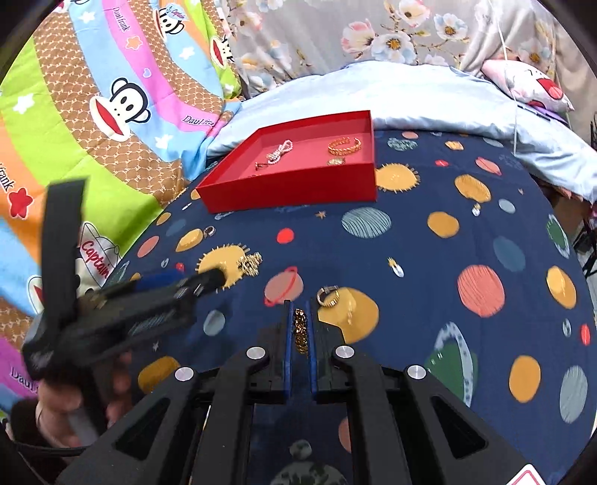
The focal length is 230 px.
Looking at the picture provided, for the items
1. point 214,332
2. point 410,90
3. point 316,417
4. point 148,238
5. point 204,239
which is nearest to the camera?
point 316,417

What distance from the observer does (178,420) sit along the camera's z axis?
4.4 centimetres

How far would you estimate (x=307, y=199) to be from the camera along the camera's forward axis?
26.9cm

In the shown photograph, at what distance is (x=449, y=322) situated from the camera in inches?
5.42

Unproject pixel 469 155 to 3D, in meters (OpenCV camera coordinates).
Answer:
(0.274, -0.154, 0.274)

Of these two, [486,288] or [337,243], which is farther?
[337,243]

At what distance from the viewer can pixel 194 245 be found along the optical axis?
0.289 metres

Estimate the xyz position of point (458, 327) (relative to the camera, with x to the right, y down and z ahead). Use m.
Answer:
(0.114, 0.055, 0.132)

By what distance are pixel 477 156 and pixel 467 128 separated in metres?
0.105

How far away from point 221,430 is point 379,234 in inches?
8.09

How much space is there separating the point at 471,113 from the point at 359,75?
0.690 metres

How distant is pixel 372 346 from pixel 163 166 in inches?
23.19

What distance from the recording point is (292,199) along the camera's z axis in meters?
0.274

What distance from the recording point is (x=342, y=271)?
0.648 ft

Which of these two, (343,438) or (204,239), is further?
(204,239)

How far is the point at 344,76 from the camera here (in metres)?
0.829

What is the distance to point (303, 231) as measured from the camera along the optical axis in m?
0.247
